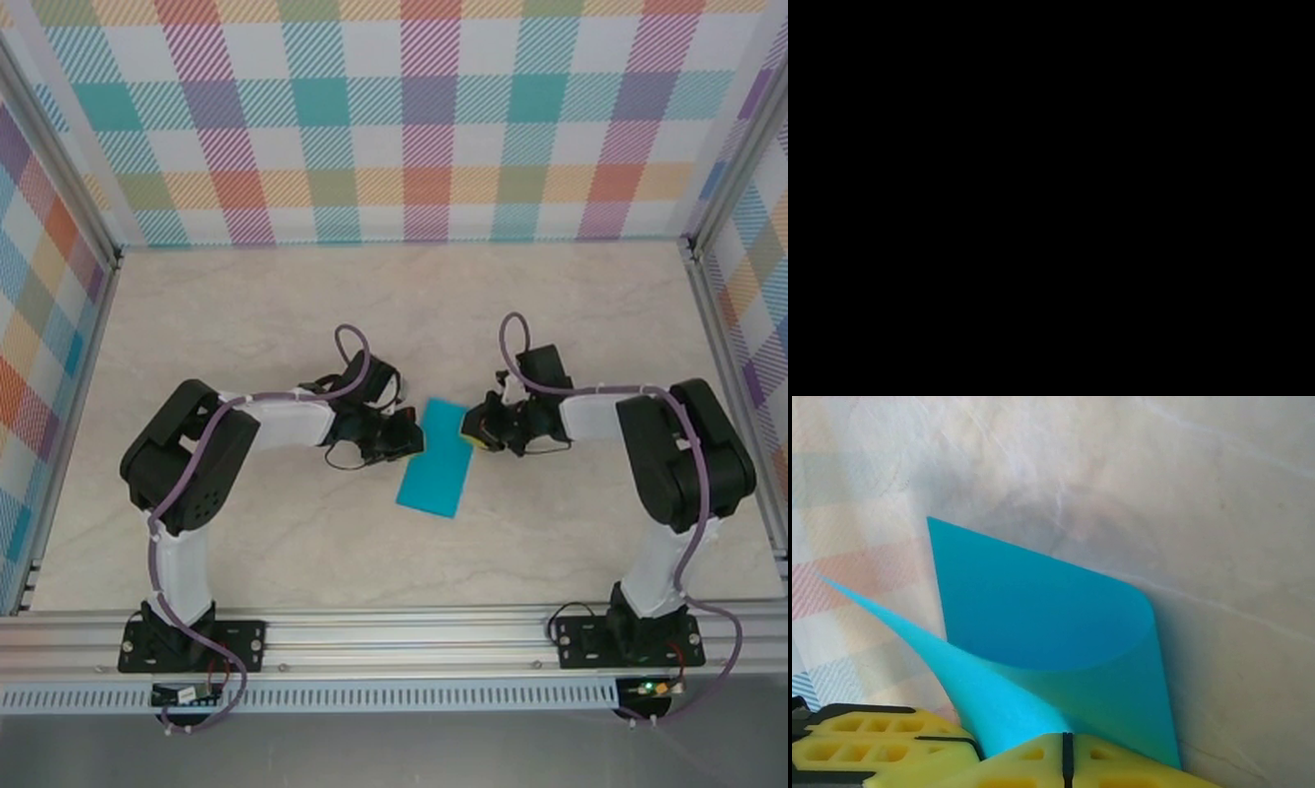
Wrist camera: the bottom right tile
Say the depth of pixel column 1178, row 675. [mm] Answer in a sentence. In camera coordinates, pixel column 1178, row 675 has a depth of 67 millimeters.
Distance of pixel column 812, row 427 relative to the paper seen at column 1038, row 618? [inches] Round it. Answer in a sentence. The 3D distance between the paper seen at column 1038, row 618 and pixel column 812, row 427 comes to 7 inches.
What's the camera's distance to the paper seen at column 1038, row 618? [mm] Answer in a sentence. The camera is separated from the paper seen at column 1038, row 618 by 92 millimeters.
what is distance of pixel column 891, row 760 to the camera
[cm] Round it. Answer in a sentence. Looking through the camera, pixel column 891, row 760 is about 14 centimeters away.
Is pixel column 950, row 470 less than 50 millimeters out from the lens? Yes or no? No
